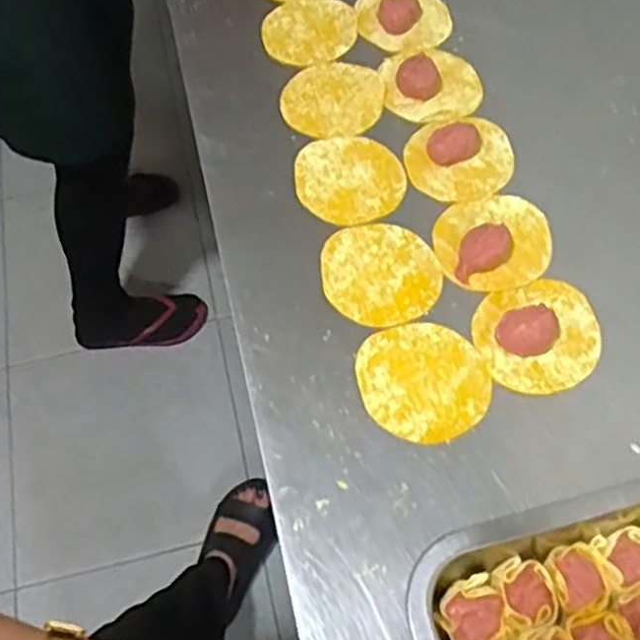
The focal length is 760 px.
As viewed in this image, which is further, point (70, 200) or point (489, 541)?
point (70, 200)

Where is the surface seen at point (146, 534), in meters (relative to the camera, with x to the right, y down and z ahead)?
(-0.285, 0.350, 1.259)

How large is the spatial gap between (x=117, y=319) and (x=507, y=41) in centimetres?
93.2

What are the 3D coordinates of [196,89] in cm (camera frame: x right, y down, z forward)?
(-10.8, -20.2, 65.3)

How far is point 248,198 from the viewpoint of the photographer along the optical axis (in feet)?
1.914

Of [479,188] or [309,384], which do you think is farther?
[479,188]

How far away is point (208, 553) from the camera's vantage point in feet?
3.825

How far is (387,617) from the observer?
45.2 centimetres

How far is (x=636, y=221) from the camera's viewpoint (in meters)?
0.563

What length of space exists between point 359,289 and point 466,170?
0.131m

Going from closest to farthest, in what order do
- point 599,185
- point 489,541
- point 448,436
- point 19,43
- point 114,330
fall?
point 489,541 → point 448,436 → point 599,185 → point 19,43 → point 114,330

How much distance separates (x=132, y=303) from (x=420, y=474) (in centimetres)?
99.1

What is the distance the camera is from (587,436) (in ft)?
1.599

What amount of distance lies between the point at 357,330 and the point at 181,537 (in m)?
0.845

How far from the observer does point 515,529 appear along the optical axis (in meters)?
0.417

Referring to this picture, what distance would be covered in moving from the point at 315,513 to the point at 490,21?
0.466 m

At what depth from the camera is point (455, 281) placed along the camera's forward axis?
1.767 ft

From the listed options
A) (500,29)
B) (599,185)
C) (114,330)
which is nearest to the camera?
(599,185)

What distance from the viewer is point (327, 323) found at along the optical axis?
53.2cm

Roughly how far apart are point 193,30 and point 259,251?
26.4 cm

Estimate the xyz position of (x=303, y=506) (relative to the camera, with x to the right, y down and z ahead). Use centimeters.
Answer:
(-1.0, 11.4, 47.5)

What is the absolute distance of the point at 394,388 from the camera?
507mm

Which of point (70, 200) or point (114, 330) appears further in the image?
point (114, 330)
